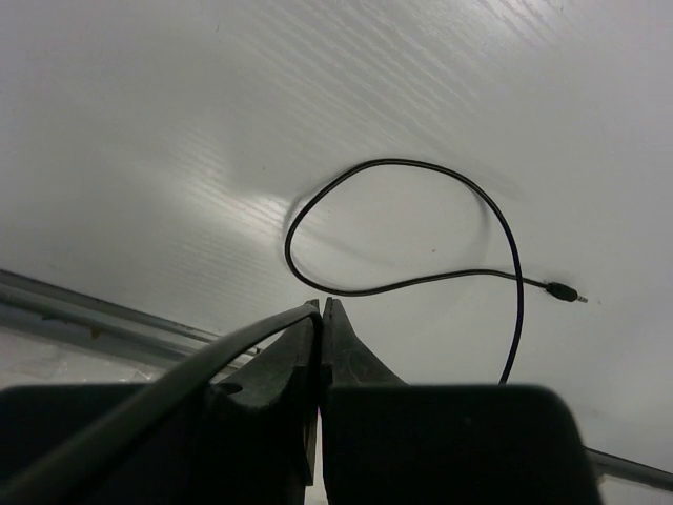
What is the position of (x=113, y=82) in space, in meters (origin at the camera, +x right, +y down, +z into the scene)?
(-0.080, -0.061, 0.145)

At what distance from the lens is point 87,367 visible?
21.0 cm

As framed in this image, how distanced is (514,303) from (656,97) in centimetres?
12.0

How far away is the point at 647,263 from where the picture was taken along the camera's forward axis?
9.40 inches

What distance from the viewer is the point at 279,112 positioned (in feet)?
0.526

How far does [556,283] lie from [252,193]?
176 mm

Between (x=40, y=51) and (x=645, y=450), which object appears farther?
(x=645, y=450)

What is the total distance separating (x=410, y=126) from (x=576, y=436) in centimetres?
15.6

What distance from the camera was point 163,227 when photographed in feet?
0.586

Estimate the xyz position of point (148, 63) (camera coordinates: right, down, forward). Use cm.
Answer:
(-6.6, -6.7, 14.4)

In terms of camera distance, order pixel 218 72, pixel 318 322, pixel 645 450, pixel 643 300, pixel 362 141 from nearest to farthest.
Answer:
pixel 318 322
pixel 218 72
pixel 362 141
pixel 643 300
pixel 645 450

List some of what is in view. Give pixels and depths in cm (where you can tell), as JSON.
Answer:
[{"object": "thin dark cable", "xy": [421, 280]}, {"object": "jack plug", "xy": [564, 293], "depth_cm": 23.8}]

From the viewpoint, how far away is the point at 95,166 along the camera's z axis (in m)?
0.160

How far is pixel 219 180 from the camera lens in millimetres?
171

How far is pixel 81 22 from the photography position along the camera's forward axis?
13.4 centimetres

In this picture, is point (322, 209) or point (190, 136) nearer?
point (190, 136)

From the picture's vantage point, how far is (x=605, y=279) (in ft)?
0.788
